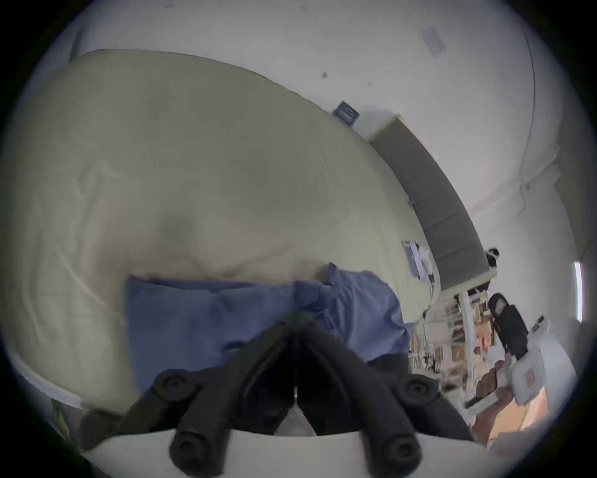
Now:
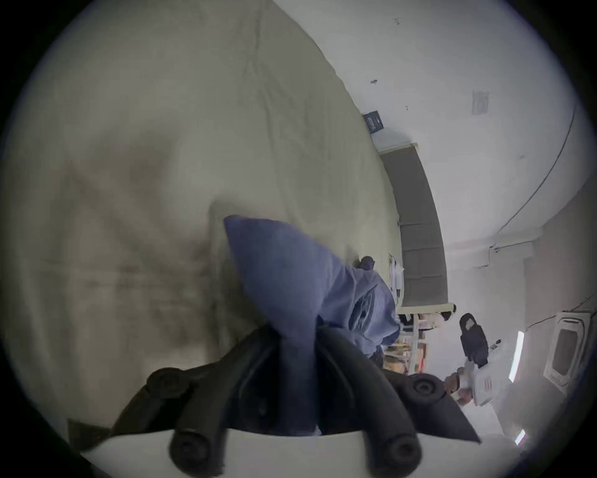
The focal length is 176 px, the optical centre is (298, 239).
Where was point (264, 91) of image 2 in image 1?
[165, 169]
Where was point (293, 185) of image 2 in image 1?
[202, 233]
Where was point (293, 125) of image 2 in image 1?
[199, 180]
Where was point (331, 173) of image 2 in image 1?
[262, 198]
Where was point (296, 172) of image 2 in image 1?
[204, 221]
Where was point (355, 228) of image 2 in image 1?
[316, 238]
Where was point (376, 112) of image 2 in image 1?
[344, 103]
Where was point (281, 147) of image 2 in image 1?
[185, 208]
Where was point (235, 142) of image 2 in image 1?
[142, 227]
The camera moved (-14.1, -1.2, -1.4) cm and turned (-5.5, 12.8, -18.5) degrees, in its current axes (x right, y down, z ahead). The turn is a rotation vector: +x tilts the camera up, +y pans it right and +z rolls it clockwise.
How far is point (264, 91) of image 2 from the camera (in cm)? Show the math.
Match in image 1: (165, 169)
Lens distortion: too large to triangulate
Depth ≈ 14.7 cm
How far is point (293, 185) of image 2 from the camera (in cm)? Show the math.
Match in image 1: (202, 233)
Lens distortion: too large to triangulate
Depth ≈ 17.5 cm
